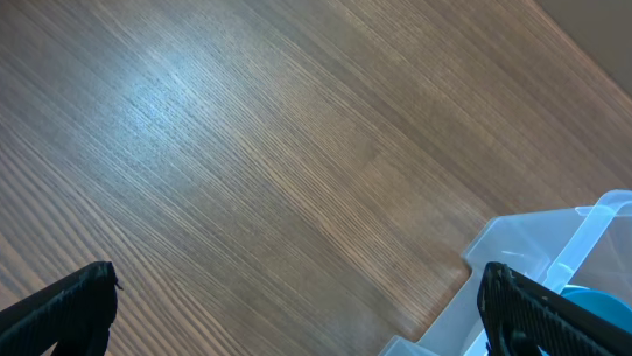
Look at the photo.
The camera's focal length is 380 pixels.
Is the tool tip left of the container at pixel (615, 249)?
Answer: yep
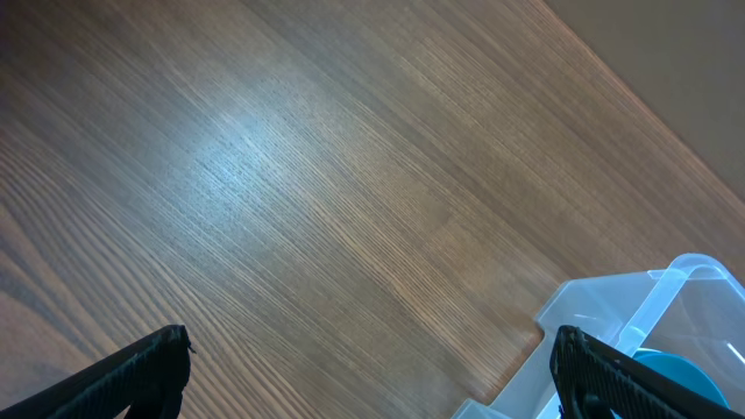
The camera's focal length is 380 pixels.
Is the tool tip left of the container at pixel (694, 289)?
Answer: yep
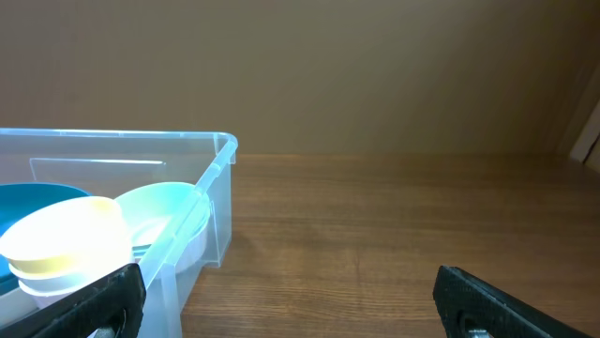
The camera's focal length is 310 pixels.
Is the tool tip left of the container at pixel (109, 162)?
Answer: nope
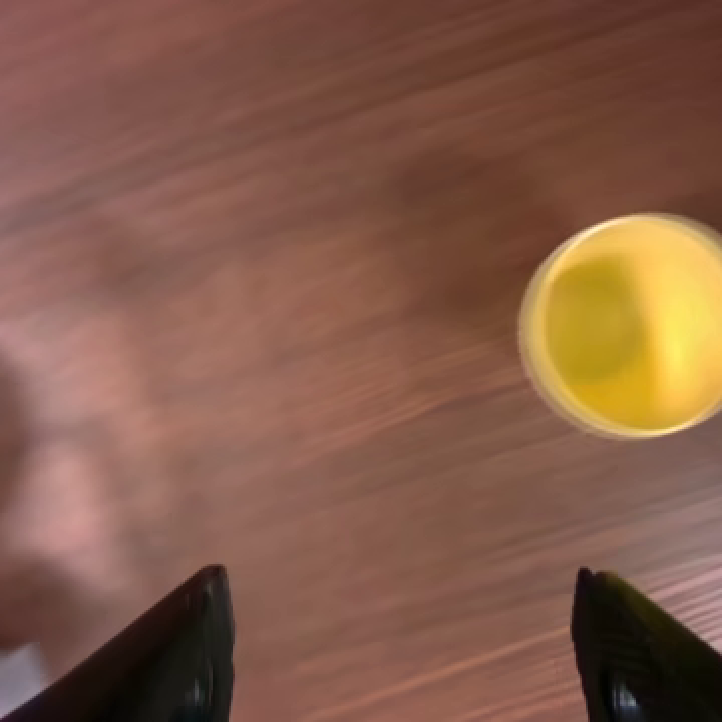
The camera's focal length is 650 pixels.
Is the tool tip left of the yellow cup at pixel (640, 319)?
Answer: yep
